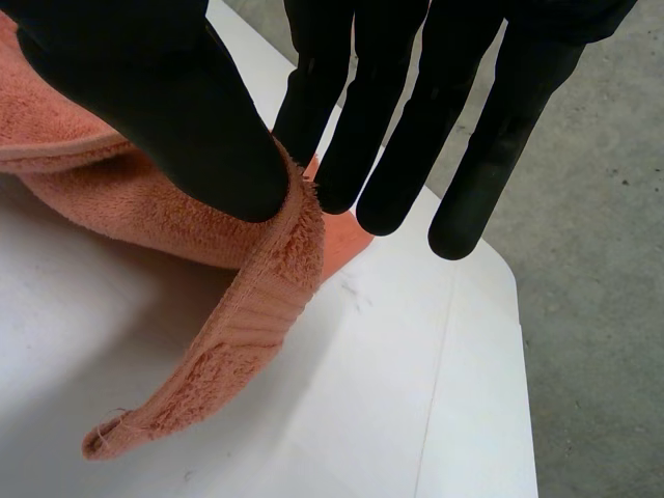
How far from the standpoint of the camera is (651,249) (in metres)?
0.627

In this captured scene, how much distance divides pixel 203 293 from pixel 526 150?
55.6cm

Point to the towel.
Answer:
(249, 301)

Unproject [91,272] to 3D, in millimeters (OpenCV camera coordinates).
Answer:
(-137, 16, 236)

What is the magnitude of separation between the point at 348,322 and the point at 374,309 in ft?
0.138

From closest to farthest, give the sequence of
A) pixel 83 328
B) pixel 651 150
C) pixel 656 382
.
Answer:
pixel 83 328, pixel 651 150, pixel 656 382

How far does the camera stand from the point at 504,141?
11.8cm

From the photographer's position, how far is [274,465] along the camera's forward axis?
0.751ft

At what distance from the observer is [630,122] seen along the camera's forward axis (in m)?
0.567

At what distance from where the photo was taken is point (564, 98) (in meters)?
0.581

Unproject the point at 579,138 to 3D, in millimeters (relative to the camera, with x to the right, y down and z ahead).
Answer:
(370, -158, 596)

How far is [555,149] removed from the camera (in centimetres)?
61.4

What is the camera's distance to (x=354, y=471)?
256 millimetres

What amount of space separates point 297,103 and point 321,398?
8.18 inches

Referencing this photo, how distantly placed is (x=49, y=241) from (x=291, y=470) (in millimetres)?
191

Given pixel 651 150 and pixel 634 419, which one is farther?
pixel 634 419

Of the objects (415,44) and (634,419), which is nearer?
(415,44)

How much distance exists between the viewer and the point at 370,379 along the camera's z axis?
0.317 metres
